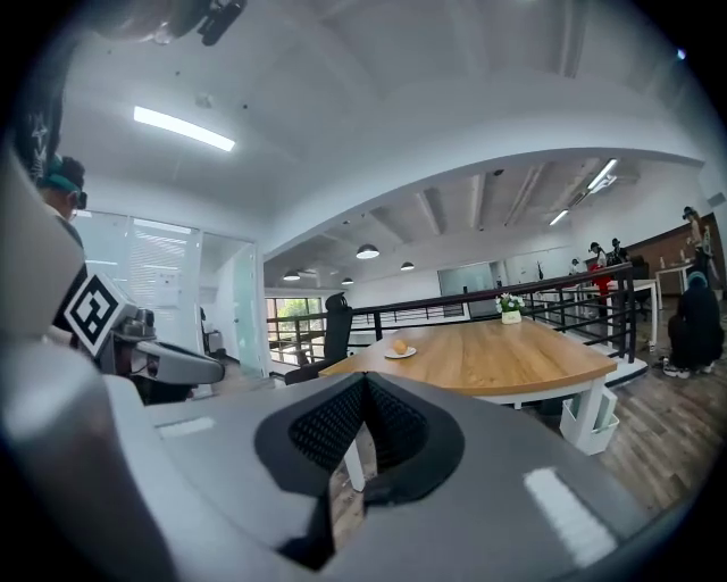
- How far is the small white plate from me, looking through this camera in meters? Leave out the unit.
= 0.74
- Say the depth of the surface at (487,169). [meters] Leave out the unit.
= 1.27
- Give a pixel on a small potted plant, and its distance along the optical axis in meters.
= (510,306), 0.86 metres
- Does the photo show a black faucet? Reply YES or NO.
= NO
